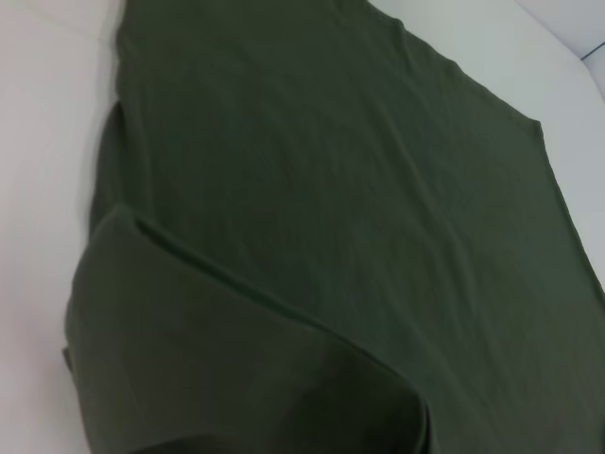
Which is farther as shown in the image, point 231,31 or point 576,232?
point 576,232

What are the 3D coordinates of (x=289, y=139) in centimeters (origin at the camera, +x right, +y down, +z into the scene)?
(-0.4, -6.0, 37.7)

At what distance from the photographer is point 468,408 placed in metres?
0.356

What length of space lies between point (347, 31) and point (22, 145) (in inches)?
13.39

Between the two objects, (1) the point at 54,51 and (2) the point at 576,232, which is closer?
(1) the point at 54,51

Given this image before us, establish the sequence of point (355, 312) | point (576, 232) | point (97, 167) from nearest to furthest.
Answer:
point (97, 167)
point (355, 312)
point (576, 232)

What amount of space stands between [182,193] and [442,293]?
0.664ft

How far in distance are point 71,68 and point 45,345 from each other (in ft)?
0.477

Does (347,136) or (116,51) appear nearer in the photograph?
(116,51)

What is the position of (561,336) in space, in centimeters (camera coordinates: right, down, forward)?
(22.1, 8.8, 48.4)

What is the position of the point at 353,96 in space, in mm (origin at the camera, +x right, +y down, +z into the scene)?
(46, -108, 462)

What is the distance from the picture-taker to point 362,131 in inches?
17.42

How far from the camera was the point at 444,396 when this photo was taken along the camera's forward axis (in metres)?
0.346

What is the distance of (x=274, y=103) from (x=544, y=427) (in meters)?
0.288

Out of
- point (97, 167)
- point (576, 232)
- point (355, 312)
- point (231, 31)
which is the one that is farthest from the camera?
point (576, 232)

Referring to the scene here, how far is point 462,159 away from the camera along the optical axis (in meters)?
0.536

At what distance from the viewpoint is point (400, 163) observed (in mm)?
456

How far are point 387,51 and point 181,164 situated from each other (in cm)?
31.4

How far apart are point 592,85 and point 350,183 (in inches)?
33.69

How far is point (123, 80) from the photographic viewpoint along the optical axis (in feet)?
1.008

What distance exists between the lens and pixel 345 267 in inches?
13.63

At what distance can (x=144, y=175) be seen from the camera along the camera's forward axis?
0.283m

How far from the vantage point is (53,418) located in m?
0.204
